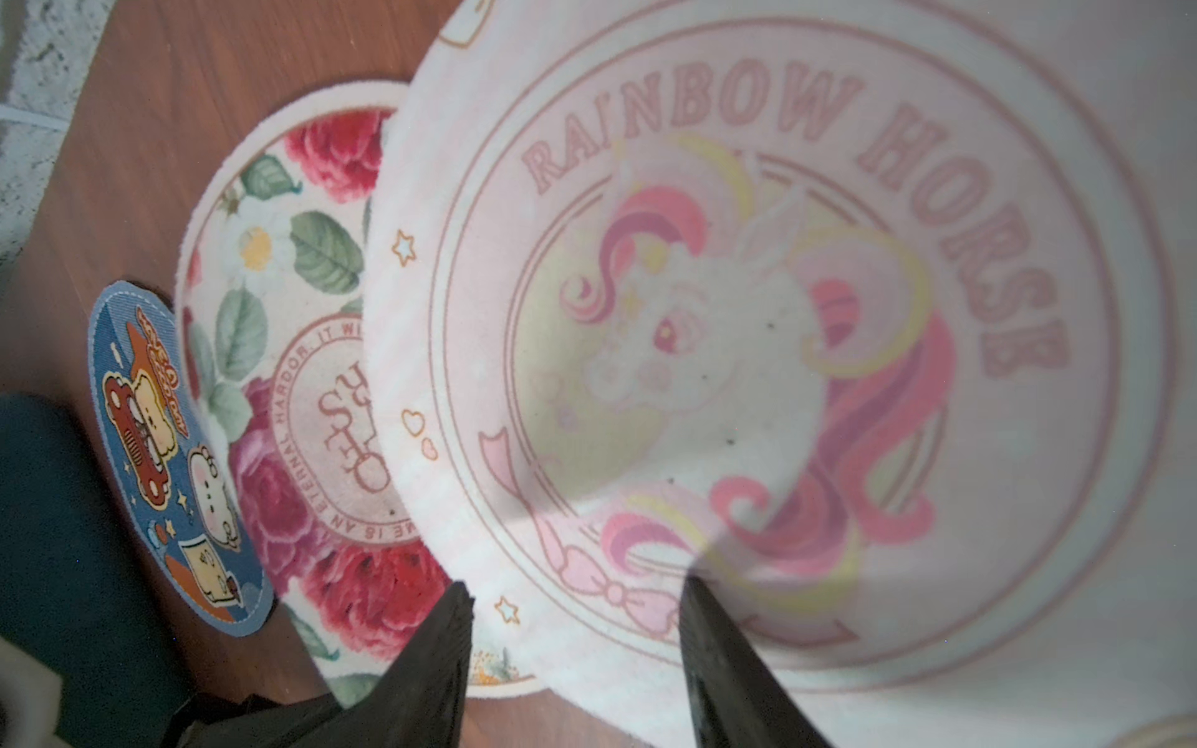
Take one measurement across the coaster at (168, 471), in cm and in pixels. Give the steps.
True size ≈ 18.2 cm
Edges: (104, 290), (229, 633)
Size in the image = √((229 − 104)² + (633 − 290)²) = 365 px
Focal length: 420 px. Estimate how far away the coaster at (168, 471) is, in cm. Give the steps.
Depth = focal length × true size / size in the image = 420 × 18.2 / 365 = 20.9 cm
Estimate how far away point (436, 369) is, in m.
0.115
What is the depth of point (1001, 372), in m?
0.063
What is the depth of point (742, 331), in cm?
7.8
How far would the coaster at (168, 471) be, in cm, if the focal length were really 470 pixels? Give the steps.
Depth = focal length × true size / size in the image = 470 × 18.2 / 365 = 23.4 cm
